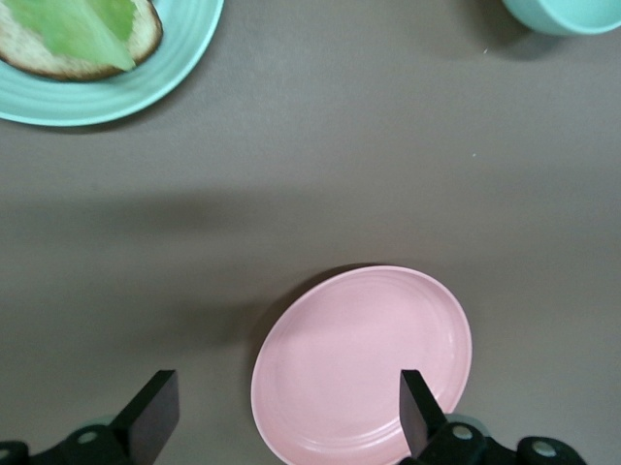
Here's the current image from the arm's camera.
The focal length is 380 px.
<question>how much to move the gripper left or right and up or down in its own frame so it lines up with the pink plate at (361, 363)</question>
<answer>Right: 5.3 centimeters, then down: 6.7 centimeters</answer>
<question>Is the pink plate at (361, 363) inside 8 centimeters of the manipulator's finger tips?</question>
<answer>No</answer>
